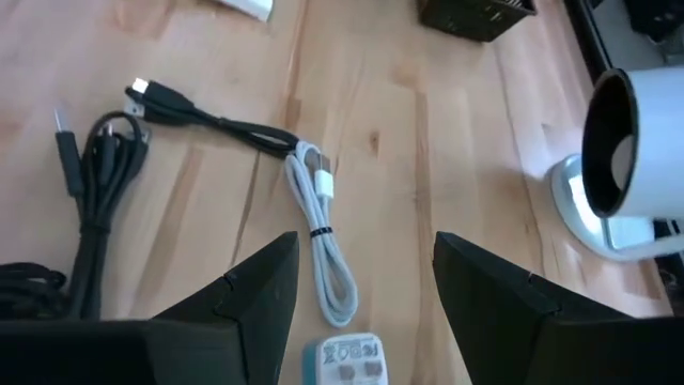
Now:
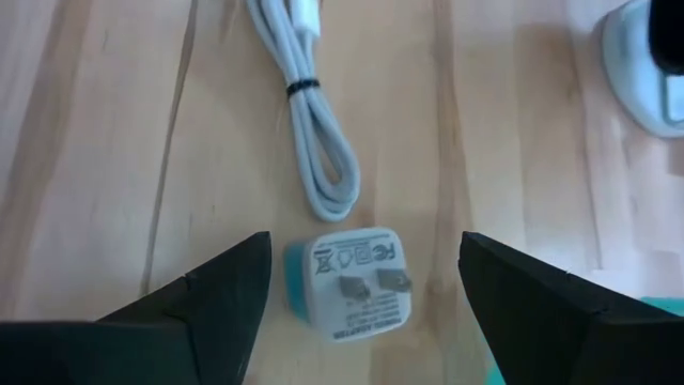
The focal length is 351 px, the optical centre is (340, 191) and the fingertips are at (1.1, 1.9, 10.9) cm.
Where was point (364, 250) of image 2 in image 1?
[357, 348]
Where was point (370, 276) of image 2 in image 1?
[360, 367]
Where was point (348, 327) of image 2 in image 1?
out of view
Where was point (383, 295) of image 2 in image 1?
[368, 381]
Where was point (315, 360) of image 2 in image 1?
out of view
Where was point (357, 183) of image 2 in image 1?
[355, 299]
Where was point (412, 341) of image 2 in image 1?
out of view
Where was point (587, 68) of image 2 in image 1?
[541, 207]
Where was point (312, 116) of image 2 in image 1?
[326, 252]
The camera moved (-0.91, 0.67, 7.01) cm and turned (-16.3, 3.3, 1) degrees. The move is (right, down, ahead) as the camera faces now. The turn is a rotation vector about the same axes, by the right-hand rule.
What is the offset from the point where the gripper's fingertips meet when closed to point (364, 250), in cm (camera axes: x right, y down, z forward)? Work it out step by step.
Match in image 1: (357, 348)
Lens distortion: small
Without the rotation = (357, 348) rotated by (16.3, -3.3, -1) degrees = (338, 239)
Shift in x = 338 - 364 = -26 px
Pixels from centre = 338 - 340 = -2 px
Depth = (focal length * move right - pixels from centre * move ahead) / shift = (351 * (-0.91) - (-2) * 7.01) / (-26) = (-319.41 - (-14.02)) / (-26) = -305.39 / (-26) = 11.7 cm
Right of the camera = (x - centre x) * depth / focal length = (364 - 340) * 11.7 / 351 = 0.8 cm
Down from the camera = (y - centre y) * depth / focal length = (250 - 191) * 11.7 / 351 = 2.0 cm
From the fingertips = (right, down, depth) - fingertips = (0.8, 2.0, 11.7) - (1.1, 1.9, 10.9) = (-0.3, 0.1, 0.8) cm
Would the fingertips close on that exact spot? maybe
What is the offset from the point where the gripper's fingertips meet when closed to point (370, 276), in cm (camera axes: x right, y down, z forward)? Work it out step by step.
Match in image 1: (360, 367)
Lens distortion: small
Without the rotation = (360, 367) rotated by (16.3, -3.3, -1) degrees = (341, 255)
Shift in x = 341 - 370 = -29 px
Pixels from centre = 341 - 340 = 1 px
Depth = (focal length * move right - pixels from centre * move ahead) / shift = (351 * (-0.91) - 1 * 7.01) / (-29) = (-319.41 - 7.01) / (-29) = -326.42 / (-29) = 11.3 cm
Right of the camera = (x - centre x) * depth / focal length = (370 - 340) * 11.3 / 351 = 1.0 cm
Down from the camera = (y - centre y) * depth / focal length = (276 - 191) * 11.3 / 351 = 2.7 cm
From the fingertips = (right, down, depth) - fingertips = (1.0, 2.7, 11.3) - (1.1, 1.9, 10.9) = (-0.1, 0.8, 0.4) cm
Would the fingertips close on that exact spot? yes
